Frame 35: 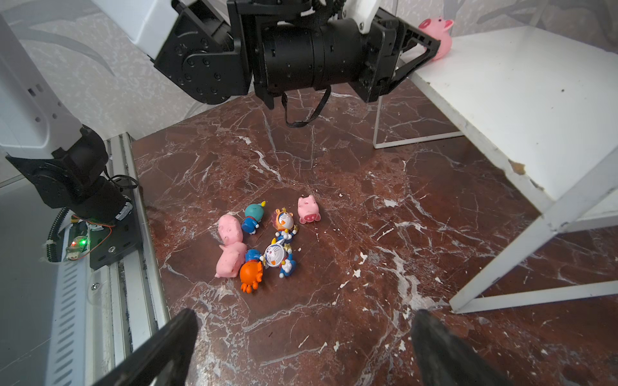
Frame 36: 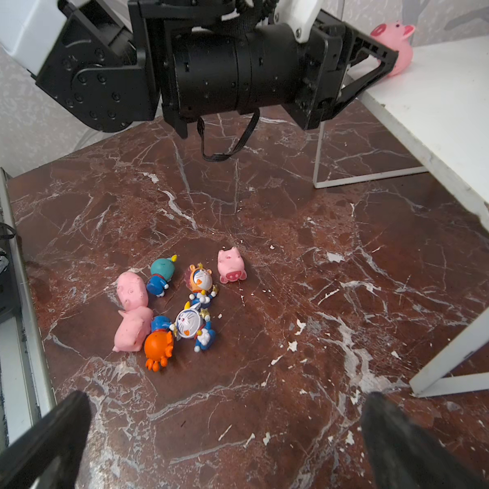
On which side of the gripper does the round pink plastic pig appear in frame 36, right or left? right
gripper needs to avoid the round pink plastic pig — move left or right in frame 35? left
